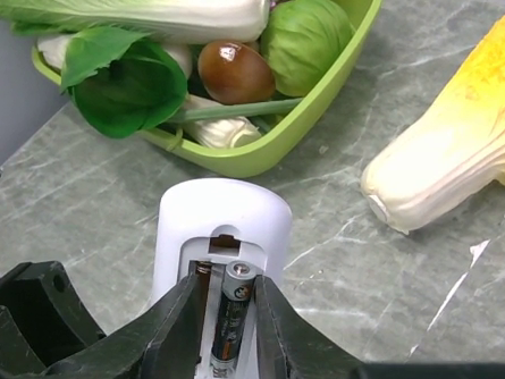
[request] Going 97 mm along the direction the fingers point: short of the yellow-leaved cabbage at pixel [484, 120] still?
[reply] yes
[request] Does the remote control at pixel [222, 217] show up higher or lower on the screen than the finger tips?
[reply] higher
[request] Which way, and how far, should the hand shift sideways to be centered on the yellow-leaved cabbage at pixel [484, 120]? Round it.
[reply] right by 19 cm
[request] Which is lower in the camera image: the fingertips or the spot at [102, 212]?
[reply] the fingertips
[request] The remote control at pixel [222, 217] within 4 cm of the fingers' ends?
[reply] yes
